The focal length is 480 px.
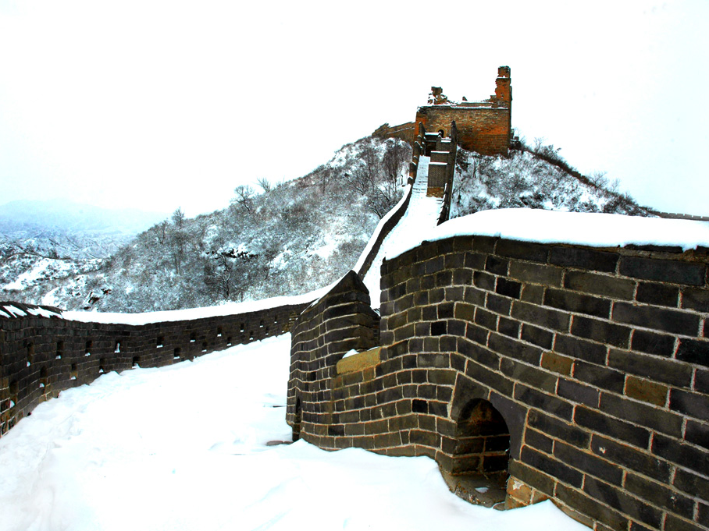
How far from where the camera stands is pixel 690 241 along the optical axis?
2.22 meters

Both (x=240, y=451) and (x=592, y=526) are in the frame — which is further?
(x=240, y=451)

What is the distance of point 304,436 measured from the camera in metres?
6.61

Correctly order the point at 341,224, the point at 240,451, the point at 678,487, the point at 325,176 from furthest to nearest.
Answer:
the point at 325,176, the point at 341,224, the point at 240,451, the point at 678,487

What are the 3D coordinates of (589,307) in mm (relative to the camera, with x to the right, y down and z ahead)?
(1279, 229, 2669)

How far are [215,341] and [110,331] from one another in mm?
3941

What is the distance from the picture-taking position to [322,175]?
44002 millimetres

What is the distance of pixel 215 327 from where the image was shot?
53.0 feet

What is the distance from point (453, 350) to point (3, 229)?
76691 millimetres

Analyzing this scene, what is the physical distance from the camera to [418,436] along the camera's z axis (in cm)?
403

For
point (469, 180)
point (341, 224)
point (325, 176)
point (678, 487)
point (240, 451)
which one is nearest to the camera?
point (678, 487)

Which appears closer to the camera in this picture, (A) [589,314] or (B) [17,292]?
(A) [589,314]

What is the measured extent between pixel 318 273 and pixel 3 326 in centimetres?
2603

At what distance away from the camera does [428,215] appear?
2049 cm

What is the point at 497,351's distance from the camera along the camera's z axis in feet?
10.9

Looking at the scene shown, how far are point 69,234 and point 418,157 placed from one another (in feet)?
224

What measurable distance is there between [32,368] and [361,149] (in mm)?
37470

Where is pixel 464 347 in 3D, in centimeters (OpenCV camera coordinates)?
(83, 62, 366)

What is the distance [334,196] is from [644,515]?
1510 inches

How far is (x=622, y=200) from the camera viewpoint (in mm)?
30541

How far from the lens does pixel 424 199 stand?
74.8 feet

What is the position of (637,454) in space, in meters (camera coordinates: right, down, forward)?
(1.37, 0.92, 2.39)

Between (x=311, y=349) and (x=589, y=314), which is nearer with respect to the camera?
(x=589, y=314)
